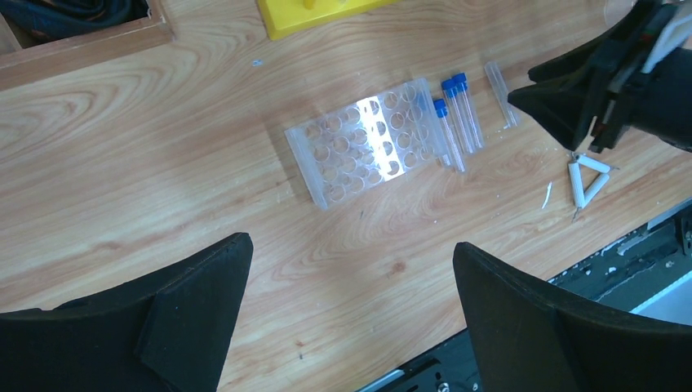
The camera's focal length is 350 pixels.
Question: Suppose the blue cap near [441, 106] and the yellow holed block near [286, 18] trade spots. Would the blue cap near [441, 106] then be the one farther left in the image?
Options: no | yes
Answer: yes

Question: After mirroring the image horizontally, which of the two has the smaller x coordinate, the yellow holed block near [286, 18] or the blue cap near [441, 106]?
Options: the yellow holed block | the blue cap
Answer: the blue cap

